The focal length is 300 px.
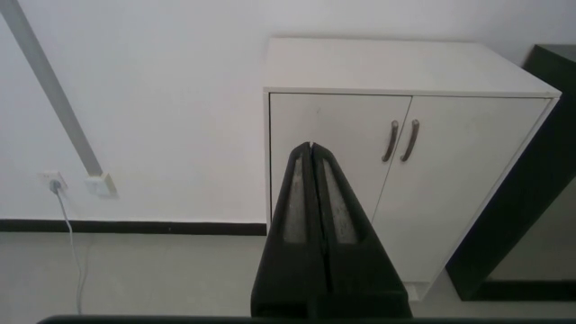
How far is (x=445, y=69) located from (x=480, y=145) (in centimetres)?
17.0

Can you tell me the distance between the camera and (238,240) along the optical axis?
1206mm

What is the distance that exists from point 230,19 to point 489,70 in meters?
0.586

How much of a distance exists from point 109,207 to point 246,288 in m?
0.605

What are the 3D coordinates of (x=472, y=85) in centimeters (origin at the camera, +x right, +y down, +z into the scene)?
(34.4, -14.8, 54.3)

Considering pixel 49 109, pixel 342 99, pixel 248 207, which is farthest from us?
pixel 248 207

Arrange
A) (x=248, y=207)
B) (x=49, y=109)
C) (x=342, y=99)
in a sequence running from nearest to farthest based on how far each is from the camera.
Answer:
(x=342, y=99), (x=49, y=109), (x=248, y=207)

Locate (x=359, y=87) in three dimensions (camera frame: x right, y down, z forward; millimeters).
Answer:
(128, -138, 519)

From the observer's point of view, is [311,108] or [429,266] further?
[429,266]

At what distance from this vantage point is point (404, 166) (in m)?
0.640

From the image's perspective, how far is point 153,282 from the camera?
1.084 meters

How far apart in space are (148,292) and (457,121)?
109.9 centimetres

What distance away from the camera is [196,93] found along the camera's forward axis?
836 millimetres

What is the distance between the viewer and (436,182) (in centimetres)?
67.2

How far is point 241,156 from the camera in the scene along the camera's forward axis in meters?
0.978

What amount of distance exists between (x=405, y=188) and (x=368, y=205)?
95 millimetres

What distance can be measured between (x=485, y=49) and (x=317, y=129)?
1.633ft

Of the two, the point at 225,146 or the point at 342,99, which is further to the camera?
the point at 225,146

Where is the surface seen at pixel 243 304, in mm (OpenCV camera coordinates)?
(-150, 483, 1034)

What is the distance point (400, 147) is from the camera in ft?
1.981

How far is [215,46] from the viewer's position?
757mm

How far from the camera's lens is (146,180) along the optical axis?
104.2 cm

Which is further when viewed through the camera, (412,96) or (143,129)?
(143,129)
